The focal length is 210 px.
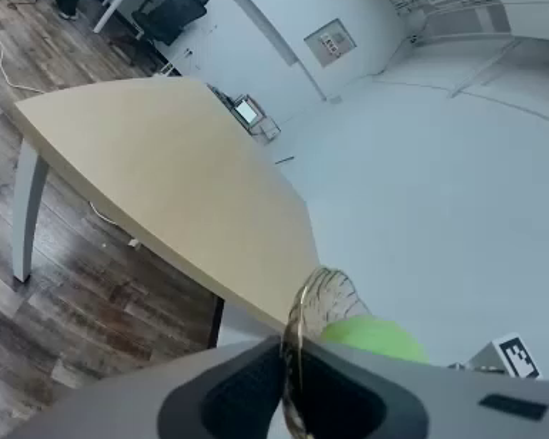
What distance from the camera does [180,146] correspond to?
0.559 metres

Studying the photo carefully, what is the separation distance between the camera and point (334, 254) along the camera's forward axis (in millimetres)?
992

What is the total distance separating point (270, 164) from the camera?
1.224 meters

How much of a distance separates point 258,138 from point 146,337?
114.12 inches

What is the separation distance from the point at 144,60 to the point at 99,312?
9.518 feet

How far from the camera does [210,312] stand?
121.3 cm

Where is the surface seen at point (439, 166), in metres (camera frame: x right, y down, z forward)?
(0.813, -0.274, 0.891)

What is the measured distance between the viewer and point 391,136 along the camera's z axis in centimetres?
133.8

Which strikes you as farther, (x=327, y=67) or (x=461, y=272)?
(x=327, y=67)

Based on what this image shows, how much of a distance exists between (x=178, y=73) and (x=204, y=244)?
3.316 metres

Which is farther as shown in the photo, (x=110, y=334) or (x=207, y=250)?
(x=110, y=334)

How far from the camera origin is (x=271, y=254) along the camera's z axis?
0.656 meters

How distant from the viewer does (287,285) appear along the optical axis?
62.2 centimetres

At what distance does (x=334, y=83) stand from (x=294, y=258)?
9.352 ft

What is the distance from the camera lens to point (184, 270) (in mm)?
383

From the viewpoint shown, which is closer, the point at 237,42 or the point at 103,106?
the point at 103,106

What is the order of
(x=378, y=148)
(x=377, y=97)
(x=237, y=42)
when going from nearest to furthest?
(x=378, y=148), (x=377, y=97), (x=237, y=42)

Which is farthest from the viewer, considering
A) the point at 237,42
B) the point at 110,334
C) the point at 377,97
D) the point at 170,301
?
the point at 237,42

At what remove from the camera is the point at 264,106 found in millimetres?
2896

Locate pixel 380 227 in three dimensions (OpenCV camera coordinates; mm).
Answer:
(481, 33, 919)

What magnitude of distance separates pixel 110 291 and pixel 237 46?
10.199ft

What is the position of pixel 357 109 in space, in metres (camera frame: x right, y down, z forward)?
(0.868, -1.186, 2.073)

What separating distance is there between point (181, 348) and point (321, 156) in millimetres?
1729
